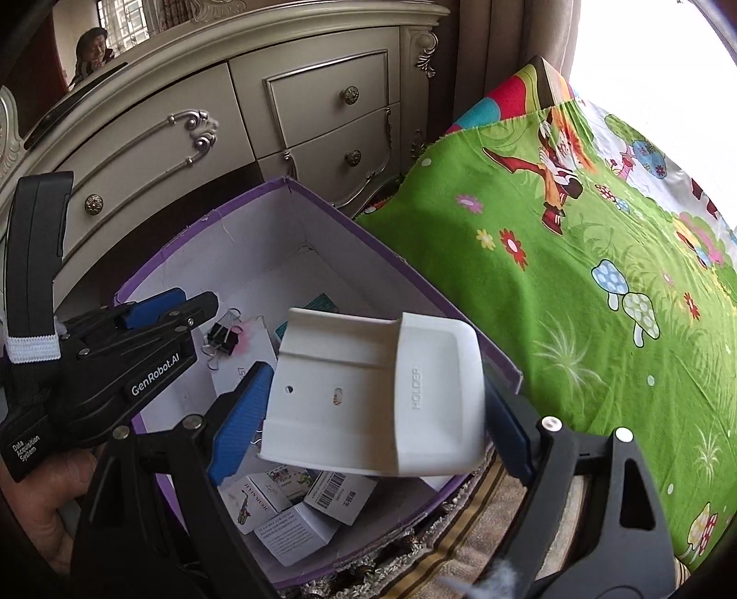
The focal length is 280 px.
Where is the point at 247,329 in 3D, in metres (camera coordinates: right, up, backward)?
(-0.120, -0.042, -0.250)

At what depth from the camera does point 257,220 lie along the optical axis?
29.6 centimetres

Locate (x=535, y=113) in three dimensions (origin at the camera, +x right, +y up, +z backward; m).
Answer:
(0.211, 0.223, -0.271)

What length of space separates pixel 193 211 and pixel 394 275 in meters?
0.303

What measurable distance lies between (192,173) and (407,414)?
1.201ft

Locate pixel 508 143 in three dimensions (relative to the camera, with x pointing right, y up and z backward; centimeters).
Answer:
(15.2, 15.9, -26.3)

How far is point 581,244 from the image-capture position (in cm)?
22.2

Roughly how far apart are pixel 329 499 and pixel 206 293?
167 millimetres

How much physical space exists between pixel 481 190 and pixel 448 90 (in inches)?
14.40

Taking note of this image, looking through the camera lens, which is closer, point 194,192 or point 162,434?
point 162,434

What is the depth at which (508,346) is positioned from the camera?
16.9cm

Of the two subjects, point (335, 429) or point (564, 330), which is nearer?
point (335, 429)

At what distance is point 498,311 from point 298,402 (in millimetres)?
141

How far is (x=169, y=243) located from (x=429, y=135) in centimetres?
50.3

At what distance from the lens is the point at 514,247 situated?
206 millimetres

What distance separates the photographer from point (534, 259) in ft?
0.684

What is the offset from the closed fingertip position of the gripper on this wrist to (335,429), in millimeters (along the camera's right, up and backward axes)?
(-15, -17, 34)

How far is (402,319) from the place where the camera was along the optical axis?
0.108m

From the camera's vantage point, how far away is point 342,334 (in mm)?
118

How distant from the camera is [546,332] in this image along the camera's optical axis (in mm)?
173

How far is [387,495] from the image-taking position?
163 millimetres

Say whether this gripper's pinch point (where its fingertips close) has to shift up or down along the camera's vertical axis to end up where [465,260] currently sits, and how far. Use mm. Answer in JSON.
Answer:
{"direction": "up", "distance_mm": 54}

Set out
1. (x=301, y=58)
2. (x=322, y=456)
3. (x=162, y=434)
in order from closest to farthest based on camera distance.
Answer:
(x=162, y=434) < (x=322, y=456) < (x=301, y=58)

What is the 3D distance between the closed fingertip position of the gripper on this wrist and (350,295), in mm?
200

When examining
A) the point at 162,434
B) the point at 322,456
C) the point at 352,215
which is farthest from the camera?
the point at 352,215

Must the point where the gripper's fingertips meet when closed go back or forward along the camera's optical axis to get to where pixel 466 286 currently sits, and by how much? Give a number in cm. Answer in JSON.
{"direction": "forward", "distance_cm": 6.0}

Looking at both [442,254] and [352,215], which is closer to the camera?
[442,254]
